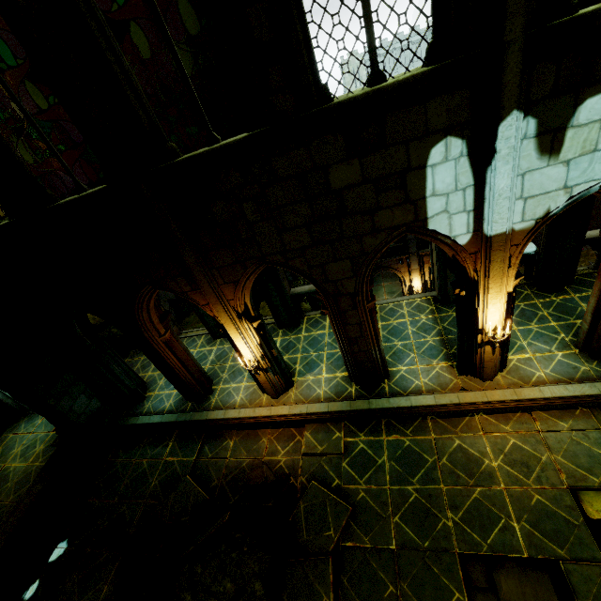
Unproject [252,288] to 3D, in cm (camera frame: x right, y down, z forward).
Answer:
(-126, -31, 781)

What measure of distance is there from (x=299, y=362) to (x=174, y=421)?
14.8 feet

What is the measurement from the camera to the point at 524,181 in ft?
16.1

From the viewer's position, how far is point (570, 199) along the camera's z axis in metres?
4.98

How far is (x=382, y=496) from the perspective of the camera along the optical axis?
6.77 meters

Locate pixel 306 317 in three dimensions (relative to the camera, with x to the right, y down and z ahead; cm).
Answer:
(25, 70, 1214)

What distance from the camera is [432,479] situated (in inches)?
265

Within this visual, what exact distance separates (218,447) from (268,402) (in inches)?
77.2

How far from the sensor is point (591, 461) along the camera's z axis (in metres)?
6.05

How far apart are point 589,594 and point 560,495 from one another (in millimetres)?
1446

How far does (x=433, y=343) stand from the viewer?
30.3 feet

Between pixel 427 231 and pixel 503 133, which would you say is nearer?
pixel 503 133

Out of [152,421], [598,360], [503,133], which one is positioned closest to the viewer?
[503,133]

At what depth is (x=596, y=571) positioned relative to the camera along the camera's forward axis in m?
5.01

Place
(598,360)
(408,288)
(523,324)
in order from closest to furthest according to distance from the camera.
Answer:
1. (598,360)
2. (523,324)
3. (408,288)

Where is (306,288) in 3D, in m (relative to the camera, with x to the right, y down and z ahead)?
(0.23, -0.44, 11.35)

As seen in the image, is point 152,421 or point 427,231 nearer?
point 427,231

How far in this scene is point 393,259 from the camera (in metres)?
19.5

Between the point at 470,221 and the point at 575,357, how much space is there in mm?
5267

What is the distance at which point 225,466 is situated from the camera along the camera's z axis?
8.59 meters

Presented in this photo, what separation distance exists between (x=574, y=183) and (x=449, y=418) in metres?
5.65

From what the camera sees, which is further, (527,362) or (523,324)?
(523,324)

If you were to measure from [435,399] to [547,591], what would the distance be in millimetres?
3610
